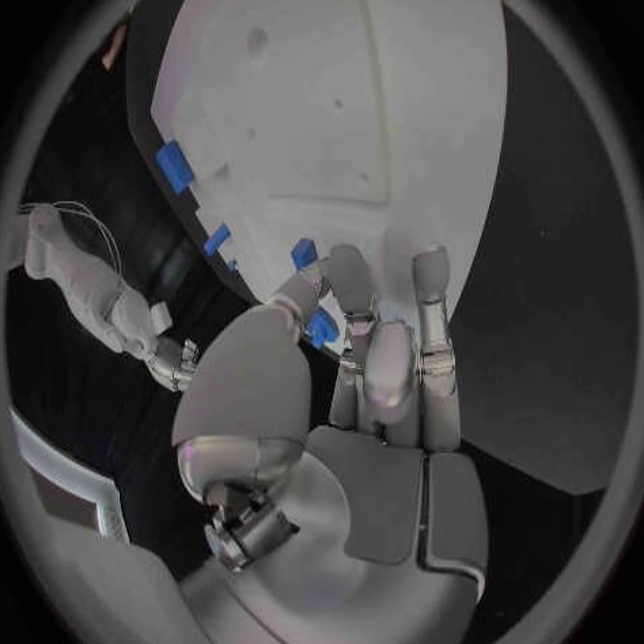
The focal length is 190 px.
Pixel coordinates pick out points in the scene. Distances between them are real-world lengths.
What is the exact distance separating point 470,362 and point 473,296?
2.60 inches

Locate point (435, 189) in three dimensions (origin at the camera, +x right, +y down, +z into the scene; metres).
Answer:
(0.054, -0.051, 0.068)

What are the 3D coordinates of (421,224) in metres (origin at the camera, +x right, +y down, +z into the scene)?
(0.054, -0.042, 0.085)

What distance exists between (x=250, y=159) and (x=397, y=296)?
0.481 ft

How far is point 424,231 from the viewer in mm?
86

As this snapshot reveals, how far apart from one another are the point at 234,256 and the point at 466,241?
12.38 inches

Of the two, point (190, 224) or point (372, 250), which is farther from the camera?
point (190, 224)

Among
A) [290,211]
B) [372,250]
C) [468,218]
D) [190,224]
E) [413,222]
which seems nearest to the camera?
[468,218]

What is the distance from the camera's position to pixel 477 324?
103 mm

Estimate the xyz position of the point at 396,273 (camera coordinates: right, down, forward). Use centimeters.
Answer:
(5.1, -2.7, 11.7)

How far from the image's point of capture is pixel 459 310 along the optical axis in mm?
109

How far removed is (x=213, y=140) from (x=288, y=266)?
136 millimetres

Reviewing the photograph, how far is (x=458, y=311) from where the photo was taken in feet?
0.361

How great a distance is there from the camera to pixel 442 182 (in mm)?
64

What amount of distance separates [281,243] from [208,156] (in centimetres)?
10.3

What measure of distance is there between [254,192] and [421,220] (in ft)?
0.476

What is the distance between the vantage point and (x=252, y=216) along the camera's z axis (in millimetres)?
183

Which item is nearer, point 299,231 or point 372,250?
point 372,250

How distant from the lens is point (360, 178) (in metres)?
0.081

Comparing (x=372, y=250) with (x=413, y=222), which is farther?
(x=372, y=250)

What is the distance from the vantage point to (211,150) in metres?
0.120

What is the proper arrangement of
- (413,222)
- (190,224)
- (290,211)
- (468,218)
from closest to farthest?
(468,218) < (413,222) < (290,211) < (190,224)

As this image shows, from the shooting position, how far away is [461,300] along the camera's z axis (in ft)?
0.339
